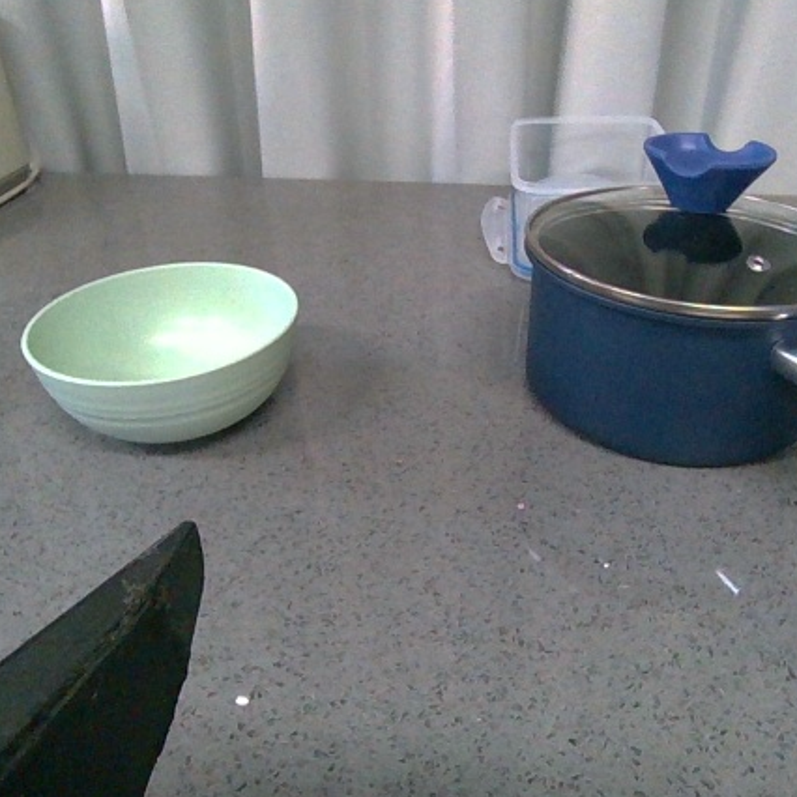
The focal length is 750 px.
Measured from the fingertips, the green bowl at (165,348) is 38 centimeters away.
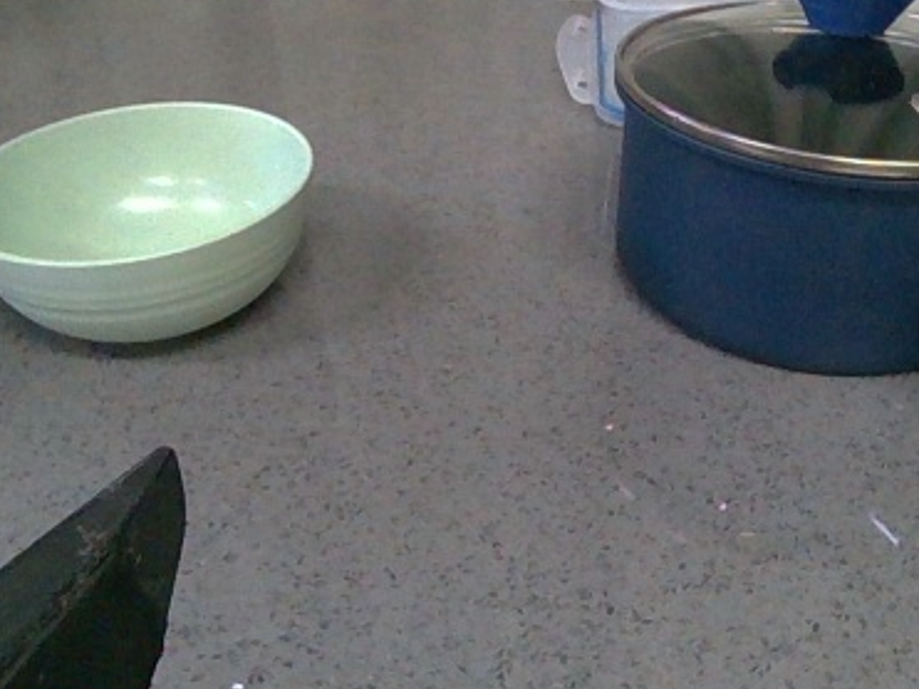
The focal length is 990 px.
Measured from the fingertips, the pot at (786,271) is 27 centimeters away.
